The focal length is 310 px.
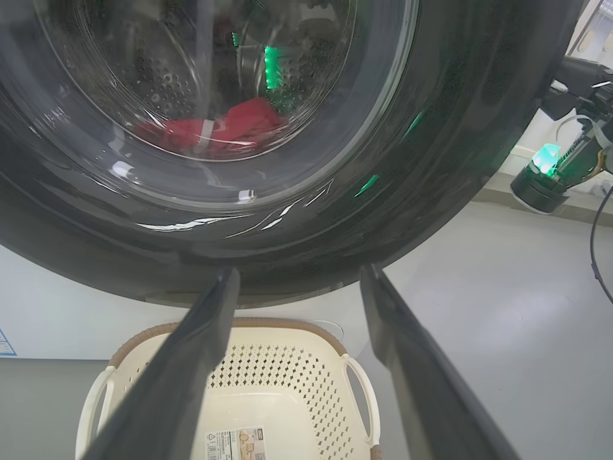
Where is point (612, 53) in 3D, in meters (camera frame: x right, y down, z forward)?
(1.205, -0.696, 1.160)

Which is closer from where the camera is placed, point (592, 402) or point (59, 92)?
point (59, 92)

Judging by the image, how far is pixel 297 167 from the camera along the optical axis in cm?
31.9

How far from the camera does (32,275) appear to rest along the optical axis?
1.035ft

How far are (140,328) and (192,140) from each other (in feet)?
0.822

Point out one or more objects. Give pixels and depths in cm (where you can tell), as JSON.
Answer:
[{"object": "clothes", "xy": [210, 131], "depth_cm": 33.6}, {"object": "washing machine door", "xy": [433, 159]}]

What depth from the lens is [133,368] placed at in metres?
0.349

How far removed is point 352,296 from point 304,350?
10.3 cm

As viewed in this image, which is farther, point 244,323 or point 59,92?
point 244,323

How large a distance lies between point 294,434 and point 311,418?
31mm

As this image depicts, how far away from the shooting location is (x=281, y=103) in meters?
0.332

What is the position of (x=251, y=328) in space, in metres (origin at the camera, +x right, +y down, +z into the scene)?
(-0.071, 0.129, 0.410)

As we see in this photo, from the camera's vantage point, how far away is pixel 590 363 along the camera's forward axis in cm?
72.2

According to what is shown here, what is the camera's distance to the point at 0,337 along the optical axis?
370 mm

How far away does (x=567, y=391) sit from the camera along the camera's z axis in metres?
0.635

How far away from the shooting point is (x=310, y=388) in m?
0.459

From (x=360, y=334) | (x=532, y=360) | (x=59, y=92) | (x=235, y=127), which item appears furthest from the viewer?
(x=532, y=360)

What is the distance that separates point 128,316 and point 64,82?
0.267 m
